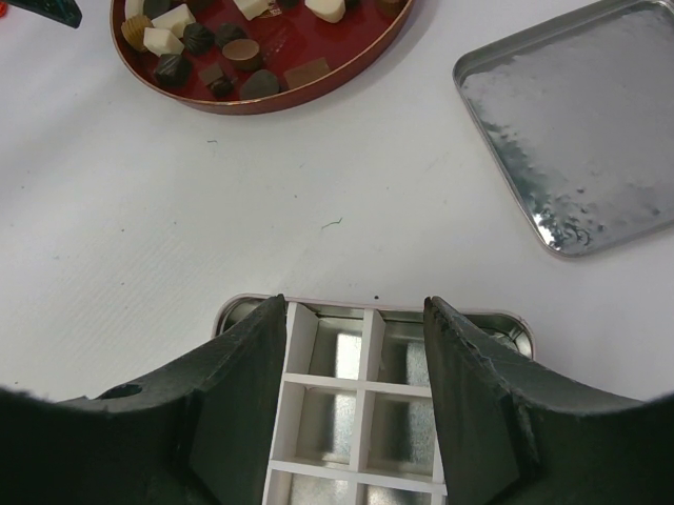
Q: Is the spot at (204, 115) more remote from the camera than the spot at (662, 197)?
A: yes
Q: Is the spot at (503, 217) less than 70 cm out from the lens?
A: yes
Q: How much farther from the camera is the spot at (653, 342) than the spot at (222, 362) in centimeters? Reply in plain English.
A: I'd say 17.4 cm.
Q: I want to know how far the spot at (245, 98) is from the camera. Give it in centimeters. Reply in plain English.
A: That's 37.3 cm.
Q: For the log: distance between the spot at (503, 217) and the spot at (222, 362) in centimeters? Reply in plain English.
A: It's about 26.6 cm.
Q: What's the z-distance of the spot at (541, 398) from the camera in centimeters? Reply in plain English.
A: Around 6.7 cm.
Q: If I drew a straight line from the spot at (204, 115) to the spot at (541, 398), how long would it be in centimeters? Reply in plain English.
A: It comes to 39.4 cm.
